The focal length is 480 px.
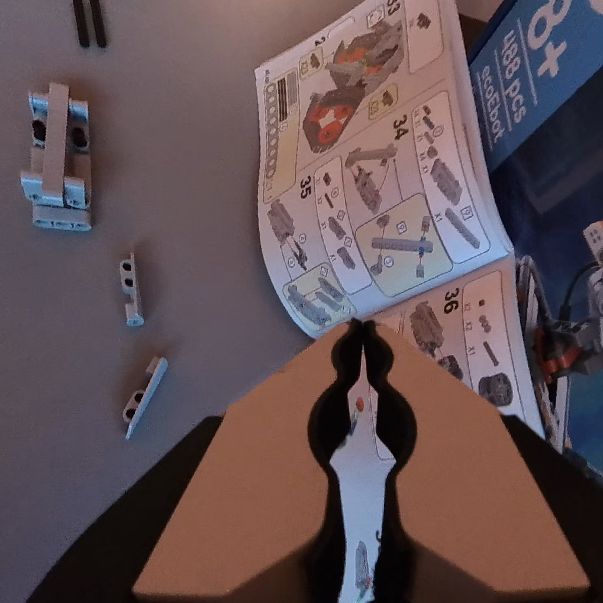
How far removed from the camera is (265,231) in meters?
0.275

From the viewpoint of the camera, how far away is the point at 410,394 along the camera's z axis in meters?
0.097

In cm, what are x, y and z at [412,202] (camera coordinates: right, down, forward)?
(5.0, -4.1, 20.8)

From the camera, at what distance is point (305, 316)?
26.3 cm

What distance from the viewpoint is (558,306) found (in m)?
0.163

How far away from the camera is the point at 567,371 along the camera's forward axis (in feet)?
0.511

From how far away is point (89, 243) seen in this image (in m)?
0.257

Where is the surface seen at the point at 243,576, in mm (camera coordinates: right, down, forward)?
(-8, 38, 63)

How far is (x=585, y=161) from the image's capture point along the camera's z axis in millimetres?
158

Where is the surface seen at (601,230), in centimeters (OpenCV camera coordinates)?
(10.0, -2.3, 14.9)

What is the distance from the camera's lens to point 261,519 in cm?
7.2

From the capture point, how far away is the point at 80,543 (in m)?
0.072
